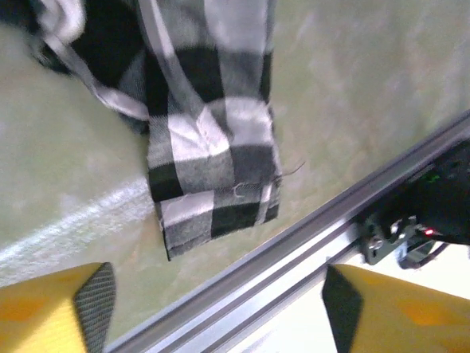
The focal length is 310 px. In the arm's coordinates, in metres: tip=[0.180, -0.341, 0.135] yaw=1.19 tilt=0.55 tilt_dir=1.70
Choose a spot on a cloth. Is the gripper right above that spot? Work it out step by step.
Cloth: pixel (170, 46)
Where the gripper would land: (130, 165)
Gap right in the image: about 0.023 m
Gap up in the image: about 0.072 m
Image right, in the arm's axes = (cos(yaw), sin(yaw)) = (cos(1.19), sin(1.19)) = (0.372, 0.928)
Image up, in the arm's axes = (-sin(yaw), cos(yaw)) = (-0.928, 0.372)
Move = gap right * image right + gap up * image up = 0.023 * (0.372, 0.928) + 0.072 * (-0.928, 0.372) = (-0.058, 0.048) m
Target = tip + move = (0.180, -0.341) + (-0.058, 0.048) = (0.122, -0.293) m
Length of the move = sqrt((-0.058)^2 + 0.048^2) = 0.075 m
Lined up (within 0.02 m)? 0.075 >= 0.02, so no
